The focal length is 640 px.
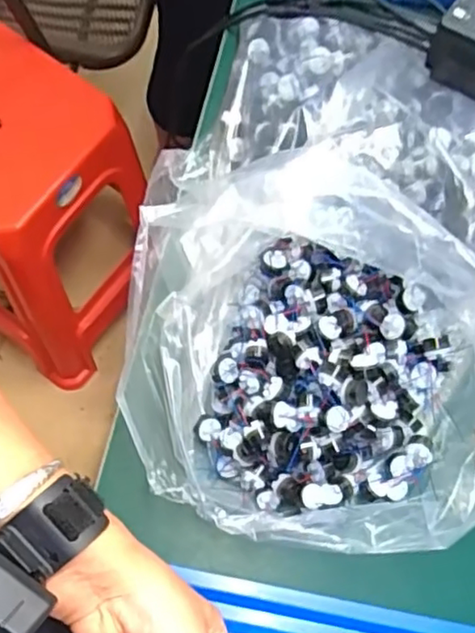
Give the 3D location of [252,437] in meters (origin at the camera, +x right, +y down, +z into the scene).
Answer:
(0.013, 0.105, 0.526)

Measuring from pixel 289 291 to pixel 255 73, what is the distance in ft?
0.77

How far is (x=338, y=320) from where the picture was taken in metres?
0.57

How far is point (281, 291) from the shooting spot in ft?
2.00

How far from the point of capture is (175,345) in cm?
55.1

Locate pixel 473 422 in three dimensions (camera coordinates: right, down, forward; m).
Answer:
(0.219, 0.104, 0.595)

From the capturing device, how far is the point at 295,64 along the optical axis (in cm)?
68.8

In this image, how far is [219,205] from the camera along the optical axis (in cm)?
51.9

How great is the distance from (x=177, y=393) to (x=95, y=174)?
0.64m

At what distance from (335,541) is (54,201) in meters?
0.73

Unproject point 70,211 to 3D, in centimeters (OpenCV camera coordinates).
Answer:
(-26.6, -14.9, 107.1)

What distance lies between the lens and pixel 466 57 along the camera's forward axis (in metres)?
0.66

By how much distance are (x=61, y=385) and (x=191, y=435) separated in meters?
0.91

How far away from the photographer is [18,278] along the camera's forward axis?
1139mm

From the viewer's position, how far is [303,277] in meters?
0.61

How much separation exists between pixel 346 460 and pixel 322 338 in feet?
0.35

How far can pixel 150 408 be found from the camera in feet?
1.89

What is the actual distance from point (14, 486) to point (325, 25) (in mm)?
578
